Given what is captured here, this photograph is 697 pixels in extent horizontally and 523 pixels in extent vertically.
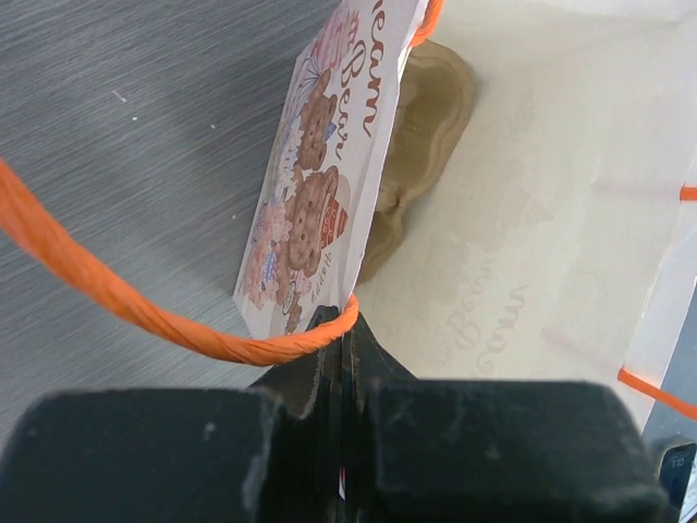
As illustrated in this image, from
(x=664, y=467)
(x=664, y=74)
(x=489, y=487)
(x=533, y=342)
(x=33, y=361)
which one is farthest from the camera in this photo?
(x=664, y=467)

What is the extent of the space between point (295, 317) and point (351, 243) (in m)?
0.054

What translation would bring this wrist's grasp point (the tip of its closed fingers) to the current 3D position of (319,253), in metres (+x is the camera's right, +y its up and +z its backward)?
(-0.008, 0.022, -0.013)

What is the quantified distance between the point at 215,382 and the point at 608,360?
0.313 meters

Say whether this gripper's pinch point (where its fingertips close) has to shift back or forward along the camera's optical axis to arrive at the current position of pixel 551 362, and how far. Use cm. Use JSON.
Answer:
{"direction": "forward", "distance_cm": 4.7}

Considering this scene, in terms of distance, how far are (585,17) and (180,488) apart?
23.2 centimetres

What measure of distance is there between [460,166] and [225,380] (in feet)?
0.883

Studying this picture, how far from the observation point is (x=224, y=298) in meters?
0.368

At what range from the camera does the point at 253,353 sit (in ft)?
0.331

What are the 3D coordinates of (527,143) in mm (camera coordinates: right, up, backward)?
(98, 66, -234)

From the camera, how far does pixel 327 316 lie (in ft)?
0.427

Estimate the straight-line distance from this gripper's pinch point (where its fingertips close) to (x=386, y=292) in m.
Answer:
0.187

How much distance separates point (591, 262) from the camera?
19.0cm

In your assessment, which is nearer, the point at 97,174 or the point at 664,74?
the point at 664,74

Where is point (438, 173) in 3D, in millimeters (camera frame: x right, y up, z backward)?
(63, 64, -306)

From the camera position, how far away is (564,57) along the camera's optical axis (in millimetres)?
209

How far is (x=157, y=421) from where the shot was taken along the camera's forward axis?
3.2 centimetres

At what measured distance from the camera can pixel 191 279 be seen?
355 mm

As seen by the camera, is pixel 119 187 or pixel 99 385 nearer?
pixel 119 187

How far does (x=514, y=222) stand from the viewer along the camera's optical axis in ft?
0.773

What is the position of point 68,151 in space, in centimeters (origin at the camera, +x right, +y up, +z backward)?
(-20.3, 8.1, -30.6)

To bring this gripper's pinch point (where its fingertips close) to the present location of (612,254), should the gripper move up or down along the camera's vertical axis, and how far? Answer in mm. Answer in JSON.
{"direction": "up", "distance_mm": 22}

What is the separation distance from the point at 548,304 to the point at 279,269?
0.133 m

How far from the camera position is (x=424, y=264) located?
30.4 centimetres

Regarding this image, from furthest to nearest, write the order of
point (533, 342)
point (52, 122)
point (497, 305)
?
point (52, 122) > point (497, 305) > point (533, 342)

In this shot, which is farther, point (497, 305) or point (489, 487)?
point (497, 305)

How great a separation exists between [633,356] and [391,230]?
0.655 feet
